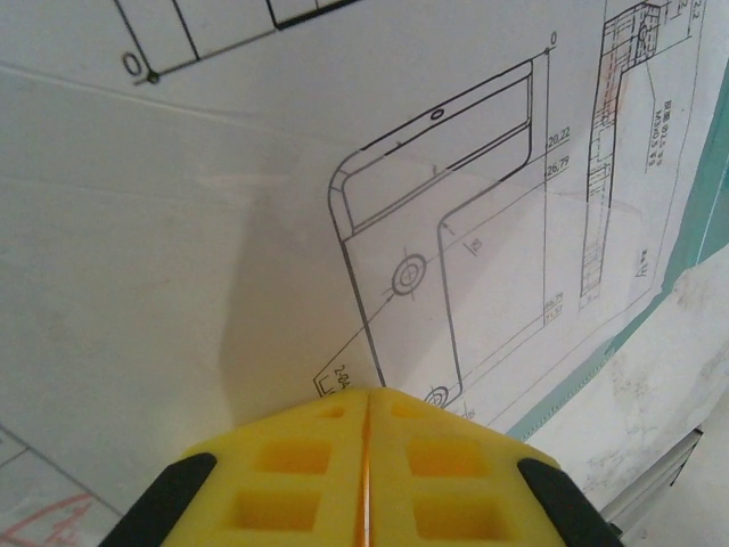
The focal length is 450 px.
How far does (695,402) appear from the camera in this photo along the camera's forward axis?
0.37 meters

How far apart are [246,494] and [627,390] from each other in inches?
8.61

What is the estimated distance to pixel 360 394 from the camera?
0.277 ft

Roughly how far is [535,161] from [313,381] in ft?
0.21

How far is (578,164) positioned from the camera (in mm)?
105

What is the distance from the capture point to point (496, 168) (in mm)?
88

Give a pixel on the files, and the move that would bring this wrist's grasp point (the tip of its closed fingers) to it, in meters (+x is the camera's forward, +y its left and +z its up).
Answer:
(171, 228), offset (-0.038, 0.025, 0.035)

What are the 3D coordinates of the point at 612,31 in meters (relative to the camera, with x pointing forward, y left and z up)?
(0.090, -0.051, 0.049)

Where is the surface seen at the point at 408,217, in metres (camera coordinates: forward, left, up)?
(0.080, -0.008, 0.010)

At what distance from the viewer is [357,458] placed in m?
0.06

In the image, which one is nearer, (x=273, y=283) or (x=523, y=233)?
(x=273, y=283)

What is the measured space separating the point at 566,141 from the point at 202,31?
0.08 meters

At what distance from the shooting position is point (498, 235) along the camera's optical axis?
98 millimetres

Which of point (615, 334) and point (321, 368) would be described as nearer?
point (321, 368)

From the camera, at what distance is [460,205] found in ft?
0.29

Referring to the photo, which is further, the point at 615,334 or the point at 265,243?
the point at 615,334

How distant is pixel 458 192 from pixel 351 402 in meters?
0.04

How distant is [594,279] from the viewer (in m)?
0.14
